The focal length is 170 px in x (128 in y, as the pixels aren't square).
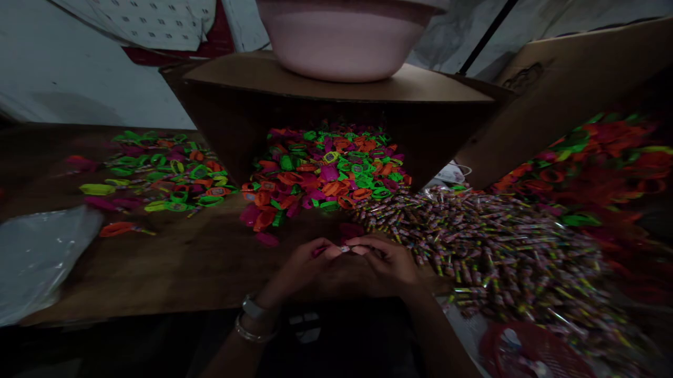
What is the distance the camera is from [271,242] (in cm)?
38.5

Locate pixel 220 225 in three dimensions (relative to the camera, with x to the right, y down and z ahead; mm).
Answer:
(-284, 122, 422)

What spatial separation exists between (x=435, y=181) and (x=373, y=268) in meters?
0.541

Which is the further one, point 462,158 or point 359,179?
point 462,158

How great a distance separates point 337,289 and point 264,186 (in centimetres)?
37.6

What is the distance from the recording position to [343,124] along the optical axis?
73.9 cm

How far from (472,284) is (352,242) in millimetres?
310

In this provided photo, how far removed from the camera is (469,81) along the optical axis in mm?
350

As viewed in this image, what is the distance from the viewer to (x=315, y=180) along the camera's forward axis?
1.557ft

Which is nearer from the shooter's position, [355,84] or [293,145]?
[355,84]

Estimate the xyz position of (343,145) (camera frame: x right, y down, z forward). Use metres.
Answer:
(0.045, -0.209, 0.588)

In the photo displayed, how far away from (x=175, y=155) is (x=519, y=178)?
1228 mm

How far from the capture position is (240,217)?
0.425 metres

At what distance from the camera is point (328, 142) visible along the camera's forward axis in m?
0.601

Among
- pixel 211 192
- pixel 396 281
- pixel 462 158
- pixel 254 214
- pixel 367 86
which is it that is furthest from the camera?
pixel 462 158

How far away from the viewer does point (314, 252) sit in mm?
265

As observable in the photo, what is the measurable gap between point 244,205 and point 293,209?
15.0cm

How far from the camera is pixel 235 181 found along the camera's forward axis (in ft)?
1.516

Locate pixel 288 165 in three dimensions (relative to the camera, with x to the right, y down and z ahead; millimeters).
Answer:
(-126, -94, 488)

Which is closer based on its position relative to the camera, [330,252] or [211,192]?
[330,252]

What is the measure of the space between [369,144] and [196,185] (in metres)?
0.581

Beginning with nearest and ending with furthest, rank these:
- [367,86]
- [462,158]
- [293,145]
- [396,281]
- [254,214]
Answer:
[396,281]
[367,86]
[254,214]
[293,145]
[462,158]

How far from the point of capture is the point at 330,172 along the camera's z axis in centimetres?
43.3
